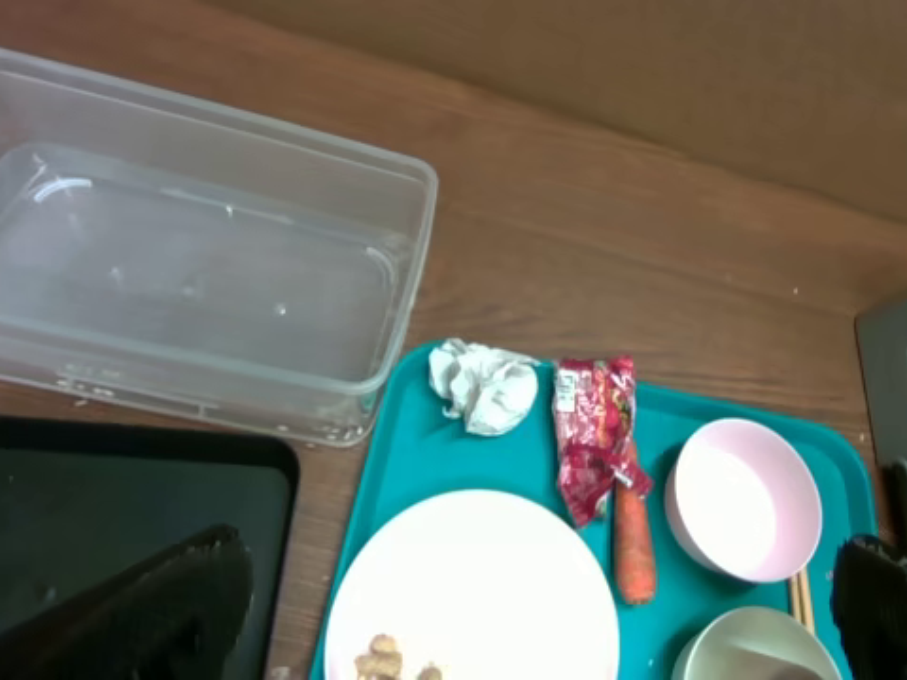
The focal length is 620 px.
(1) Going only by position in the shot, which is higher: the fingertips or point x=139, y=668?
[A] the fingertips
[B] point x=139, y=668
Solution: A
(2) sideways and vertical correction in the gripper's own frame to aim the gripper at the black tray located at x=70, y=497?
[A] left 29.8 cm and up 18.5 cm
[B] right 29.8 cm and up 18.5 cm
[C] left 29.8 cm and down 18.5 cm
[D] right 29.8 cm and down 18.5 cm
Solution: C
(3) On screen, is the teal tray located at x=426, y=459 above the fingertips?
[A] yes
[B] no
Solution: A
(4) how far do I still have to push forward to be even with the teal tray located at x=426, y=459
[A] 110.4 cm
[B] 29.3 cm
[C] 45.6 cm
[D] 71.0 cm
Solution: B
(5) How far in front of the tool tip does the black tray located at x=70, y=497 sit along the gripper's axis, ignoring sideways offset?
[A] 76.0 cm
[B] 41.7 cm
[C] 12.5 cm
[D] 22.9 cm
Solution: D
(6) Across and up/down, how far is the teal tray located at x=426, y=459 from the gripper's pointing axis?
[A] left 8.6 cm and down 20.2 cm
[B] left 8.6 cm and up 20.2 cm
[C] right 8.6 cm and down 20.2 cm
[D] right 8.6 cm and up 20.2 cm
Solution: A
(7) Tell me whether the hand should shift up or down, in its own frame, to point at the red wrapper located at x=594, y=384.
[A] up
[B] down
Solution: B
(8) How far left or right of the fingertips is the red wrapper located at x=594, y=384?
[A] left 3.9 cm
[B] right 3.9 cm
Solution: B
